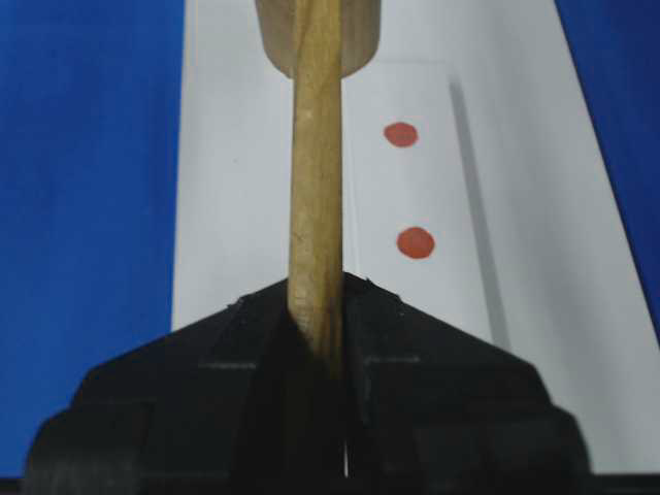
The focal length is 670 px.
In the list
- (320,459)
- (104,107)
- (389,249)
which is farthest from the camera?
(104,107)

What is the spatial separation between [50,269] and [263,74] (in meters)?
0.15

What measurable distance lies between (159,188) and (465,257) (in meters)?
0.15

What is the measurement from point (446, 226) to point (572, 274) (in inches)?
2.74

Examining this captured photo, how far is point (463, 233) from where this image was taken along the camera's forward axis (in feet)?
1.02

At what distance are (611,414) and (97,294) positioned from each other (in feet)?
0.78

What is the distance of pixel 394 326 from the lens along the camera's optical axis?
103 millimetres

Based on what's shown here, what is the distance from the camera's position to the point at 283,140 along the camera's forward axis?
351mm

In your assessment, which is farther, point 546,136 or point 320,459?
point 546,136

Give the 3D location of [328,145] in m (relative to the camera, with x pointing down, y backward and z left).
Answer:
(-0.022, -0.133, -0.001)

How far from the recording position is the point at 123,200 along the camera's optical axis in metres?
0.33

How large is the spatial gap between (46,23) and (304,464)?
0.35 metres

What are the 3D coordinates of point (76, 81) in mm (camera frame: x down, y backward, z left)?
(-95, -364, 135)

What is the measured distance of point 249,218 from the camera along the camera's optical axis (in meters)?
0.33

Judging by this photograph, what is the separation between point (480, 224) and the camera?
0.34 m

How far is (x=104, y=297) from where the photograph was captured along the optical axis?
0.31 meters

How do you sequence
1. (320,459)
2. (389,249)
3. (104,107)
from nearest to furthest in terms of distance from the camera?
(320,459) → (389,249) → (104,107)

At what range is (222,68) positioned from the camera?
0.37 m

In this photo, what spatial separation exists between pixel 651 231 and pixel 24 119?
13.04 inches

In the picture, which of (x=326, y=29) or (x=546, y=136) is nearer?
(x=326, y=29)

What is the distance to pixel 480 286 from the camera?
0.979ft

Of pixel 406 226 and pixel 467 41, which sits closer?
pixel 406 226

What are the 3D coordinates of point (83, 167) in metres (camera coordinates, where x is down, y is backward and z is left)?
(-0.045, -0.340, 0.123)
